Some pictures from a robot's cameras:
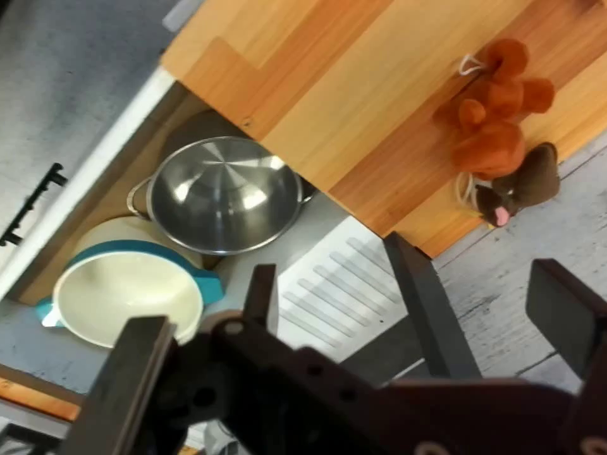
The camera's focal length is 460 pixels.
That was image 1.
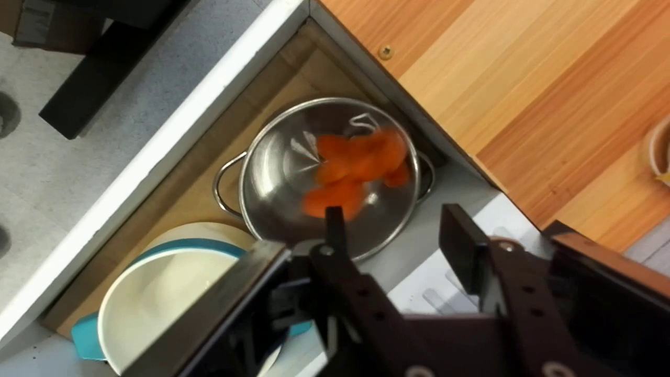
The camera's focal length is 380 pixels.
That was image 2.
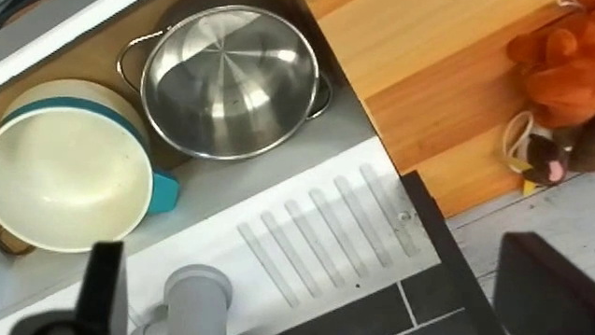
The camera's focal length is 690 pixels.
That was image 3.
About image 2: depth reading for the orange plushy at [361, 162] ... 27 cm
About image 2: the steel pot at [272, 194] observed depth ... 28 cm
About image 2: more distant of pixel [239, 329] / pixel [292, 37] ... pixel [292, 37]
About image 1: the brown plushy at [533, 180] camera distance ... 29 cm
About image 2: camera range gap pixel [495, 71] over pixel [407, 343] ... 12 cm
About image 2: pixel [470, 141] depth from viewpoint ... 21 cm
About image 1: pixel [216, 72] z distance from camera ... 28 cm
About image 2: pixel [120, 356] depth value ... 27 cm
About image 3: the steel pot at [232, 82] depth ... 49 cm
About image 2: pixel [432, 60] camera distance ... 20 cm
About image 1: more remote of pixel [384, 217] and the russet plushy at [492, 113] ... pixel [384, 217]
